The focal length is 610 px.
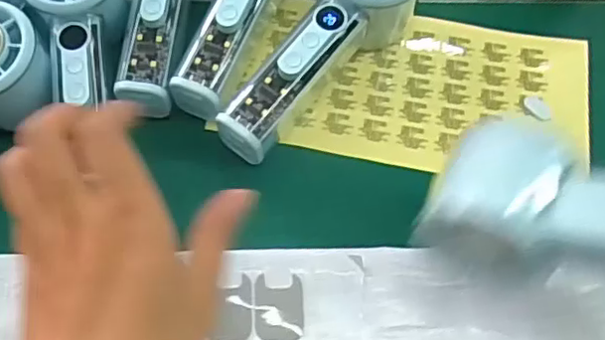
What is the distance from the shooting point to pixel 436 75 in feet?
1.27

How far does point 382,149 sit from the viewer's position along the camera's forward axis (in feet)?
1.20

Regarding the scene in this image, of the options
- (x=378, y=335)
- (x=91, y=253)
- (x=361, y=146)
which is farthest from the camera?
(x=361, y=146)

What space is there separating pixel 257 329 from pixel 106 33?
0.636ft

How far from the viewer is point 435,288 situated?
33.7cm

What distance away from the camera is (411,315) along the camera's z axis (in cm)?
33.0

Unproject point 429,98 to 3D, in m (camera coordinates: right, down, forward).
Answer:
(0.075, -0.043, 0.381)

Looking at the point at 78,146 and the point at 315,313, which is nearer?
the point at 78,146

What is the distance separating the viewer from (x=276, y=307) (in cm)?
32.5

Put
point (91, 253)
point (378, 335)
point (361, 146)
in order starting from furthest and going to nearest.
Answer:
1. point (361, 146)
2. point (378, 335)
3. point (91, 253)

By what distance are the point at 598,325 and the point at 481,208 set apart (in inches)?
4.77

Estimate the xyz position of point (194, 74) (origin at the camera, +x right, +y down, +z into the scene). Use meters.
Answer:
(-0.061, -0.054, 0.336)

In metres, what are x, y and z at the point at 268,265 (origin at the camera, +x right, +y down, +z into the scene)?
(-0.019, 0.051, 0.333)

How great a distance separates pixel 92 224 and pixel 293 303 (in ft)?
0.43

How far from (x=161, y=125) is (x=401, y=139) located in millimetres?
142

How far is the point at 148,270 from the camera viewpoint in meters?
0.23

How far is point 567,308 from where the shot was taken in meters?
0.34

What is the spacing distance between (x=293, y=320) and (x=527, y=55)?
0.22 m

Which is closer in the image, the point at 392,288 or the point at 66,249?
the point at 66,249

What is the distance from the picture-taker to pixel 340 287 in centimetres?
33.1

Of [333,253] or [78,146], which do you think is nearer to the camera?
[78,146]

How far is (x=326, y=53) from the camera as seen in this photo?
0.34m

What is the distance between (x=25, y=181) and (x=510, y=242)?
0.647 feet
